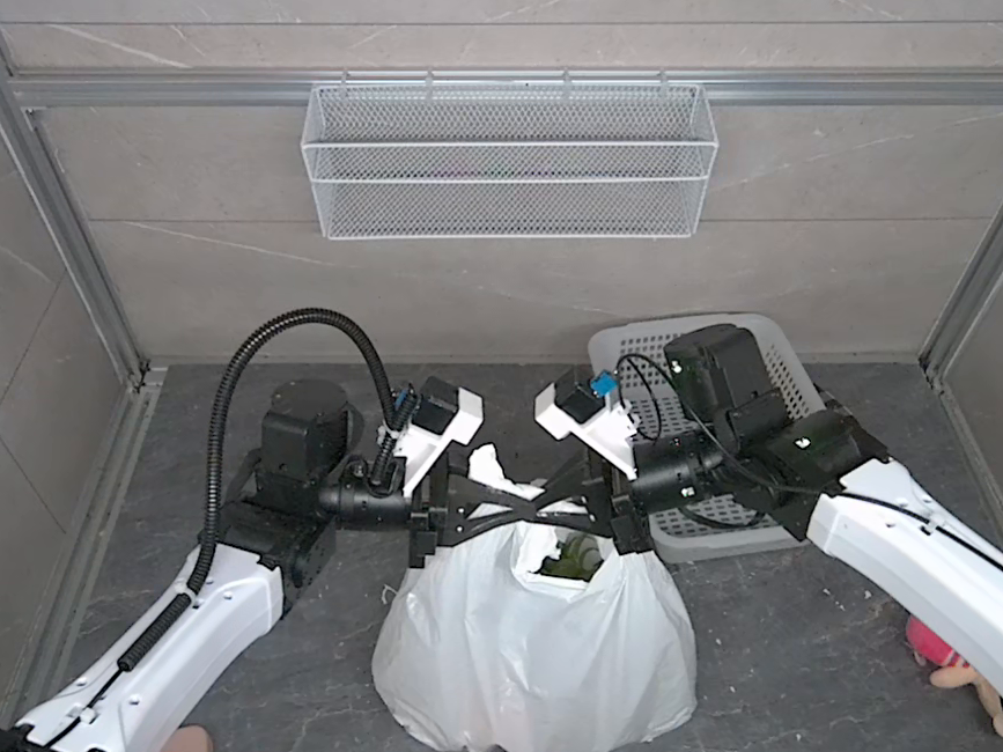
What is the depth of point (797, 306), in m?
1.18
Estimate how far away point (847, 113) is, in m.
0.98
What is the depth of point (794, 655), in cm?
95.0
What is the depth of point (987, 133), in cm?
99.8
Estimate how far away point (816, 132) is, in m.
1.00
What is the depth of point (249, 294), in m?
1.17
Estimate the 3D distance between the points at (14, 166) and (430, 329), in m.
0.55
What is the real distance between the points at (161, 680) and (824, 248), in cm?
96.7
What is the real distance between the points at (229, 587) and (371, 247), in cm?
65.5
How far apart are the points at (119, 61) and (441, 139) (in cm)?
36.1
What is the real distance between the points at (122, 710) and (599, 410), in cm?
36.7
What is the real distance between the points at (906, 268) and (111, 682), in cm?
109.4
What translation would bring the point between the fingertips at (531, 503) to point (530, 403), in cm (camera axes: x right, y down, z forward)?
-0.3, -8.2, -5.5
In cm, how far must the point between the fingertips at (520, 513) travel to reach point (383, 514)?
11.7
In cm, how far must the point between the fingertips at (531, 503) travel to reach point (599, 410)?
11.7
